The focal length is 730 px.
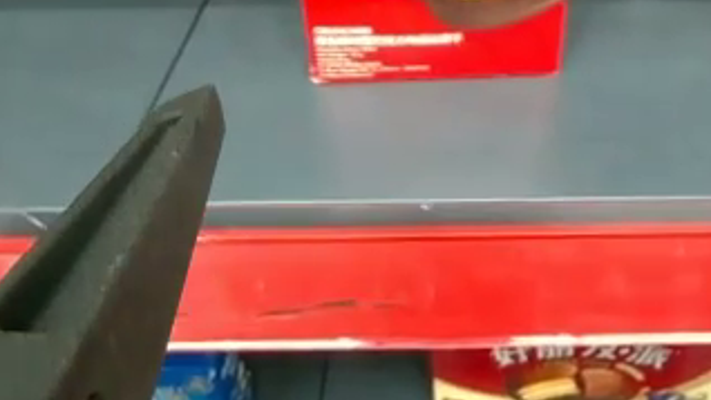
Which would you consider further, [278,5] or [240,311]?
[278,5]

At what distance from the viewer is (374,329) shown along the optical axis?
0.233 meters

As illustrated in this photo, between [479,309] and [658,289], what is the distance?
56 mm

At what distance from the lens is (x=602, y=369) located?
1.868ft

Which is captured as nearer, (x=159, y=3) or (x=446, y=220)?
(x=446, y=220)

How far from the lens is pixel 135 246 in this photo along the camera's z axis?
0.304 feet

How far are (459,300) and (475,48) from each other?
94 mm

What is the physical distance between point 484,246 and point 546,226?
2.0 cm

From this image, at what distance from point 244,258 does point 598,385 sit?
442 mm

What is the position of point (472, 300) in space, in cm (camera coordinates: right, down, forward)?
(3.7, 3.1, 22.6)

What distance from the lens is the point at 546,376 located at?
0.584 meters

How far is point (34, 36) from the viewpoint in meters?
0.320

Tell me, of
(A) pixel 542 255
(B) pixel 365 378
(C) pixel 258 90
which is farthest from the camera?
(B) pixel 365 378

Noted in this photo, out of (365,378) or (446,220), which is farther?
(365,378)

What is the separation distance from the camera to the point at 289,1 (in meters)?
0.324

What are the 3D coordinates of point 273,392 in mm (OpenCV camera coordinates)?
(-66, 161, 647)

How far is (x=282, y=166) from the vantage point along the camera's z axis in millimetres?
242

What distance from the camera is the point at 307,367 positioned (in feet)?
2.152

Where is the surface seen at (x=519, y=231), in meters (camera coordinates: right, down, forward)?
(0.050, 0.009, 0.217)

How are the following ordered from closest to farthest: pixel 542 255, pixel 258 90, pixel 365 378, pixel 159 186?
pixel 159 186 → pixel 542 255 → pixel 258 90 → pixel 365 378

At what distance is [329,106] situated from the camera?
0.264 m

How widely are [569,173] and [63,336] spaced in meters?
0.176
